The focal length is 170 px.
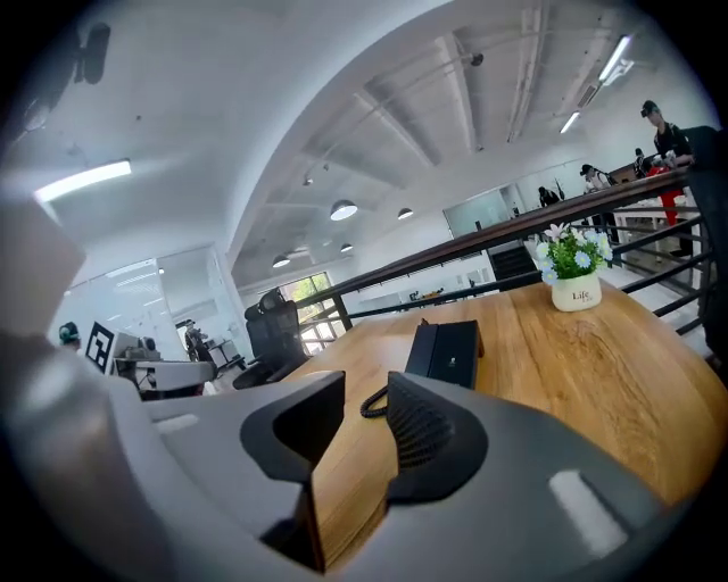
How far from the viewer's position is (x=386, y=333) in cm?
64.7

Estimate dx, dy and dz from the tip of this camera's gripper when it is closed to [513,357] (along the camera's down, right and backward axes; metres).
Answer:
(0.073, 0.289, -0.146)

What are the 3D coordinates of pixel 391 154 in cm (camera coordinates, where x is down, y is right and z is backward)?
(-327.0, 64.5, -342.4)

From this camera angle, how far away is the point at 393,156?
11.538 feet

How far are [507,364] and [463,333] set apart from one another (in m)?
0.114

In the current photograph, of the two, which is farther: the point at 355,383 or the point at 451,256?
the point at 451,256

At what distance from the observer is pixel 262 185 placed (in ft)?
4.549

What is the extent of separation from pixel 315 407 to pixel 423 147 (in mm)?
5149

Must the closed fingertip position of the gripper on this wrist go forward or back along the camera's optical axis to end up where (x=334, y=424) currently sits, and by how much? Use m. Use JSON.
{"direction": "back", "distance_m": 0.023}

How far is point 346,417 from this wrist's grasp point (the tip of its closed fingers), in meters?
0.275

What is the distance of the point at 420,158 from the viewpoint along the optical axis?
382.0 cm

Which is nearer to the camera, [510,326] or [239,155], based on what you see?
[510,326]

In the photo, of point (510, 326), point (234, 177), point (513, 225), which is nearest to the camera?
point (510, 326)

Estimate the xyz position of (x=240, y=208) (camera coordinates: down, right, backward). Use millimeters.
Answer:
(-986, -1482, -1669)

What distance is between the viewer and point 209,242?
2.240 meters

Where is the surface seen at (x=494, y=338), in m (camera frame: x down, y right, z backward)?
(0.110, 0.301, -0.337)

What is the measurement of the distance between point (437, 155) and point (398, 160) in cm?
118.3

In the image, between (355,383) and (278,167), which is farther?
(278,167)

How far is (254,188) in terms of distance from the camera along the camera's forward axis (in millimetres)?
1360

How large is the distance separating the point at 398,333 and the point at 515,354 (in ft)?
1.253

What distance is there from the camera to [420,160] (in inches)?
154.86

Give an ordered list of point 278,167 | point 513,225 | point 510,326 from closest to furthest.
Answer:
point 510,326 < point 513,225 < point 278,167

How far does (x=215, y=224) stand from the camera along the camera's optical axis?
2.267 meters

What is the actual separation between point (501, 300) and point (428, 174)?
549.4cm

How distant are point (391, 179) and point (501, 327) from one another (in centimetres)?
534.4

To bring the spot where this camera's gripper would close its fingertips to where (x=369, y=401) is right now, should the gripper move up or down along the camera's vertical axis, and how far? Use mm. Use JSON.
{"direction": "down", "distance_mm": 171}

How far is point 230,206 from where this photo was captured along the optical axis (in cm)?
192.0
